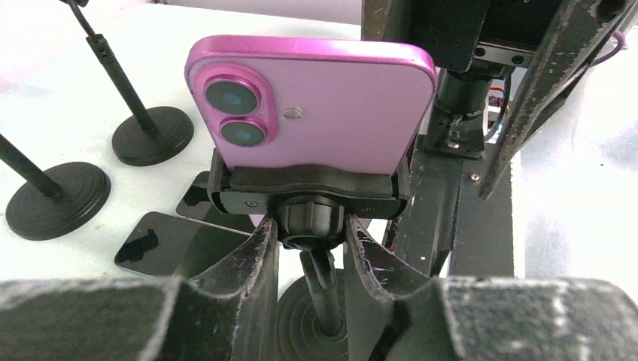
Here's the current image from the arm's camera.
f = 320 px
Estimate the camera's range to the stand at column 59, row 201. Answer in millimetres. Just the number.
389
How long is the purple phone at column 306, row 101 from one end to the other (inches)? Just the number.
3
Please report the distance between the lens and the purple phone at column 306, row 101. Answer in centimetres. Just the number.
9
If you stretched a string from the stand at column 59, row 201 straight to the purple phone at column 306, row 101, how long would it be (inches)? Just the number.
17
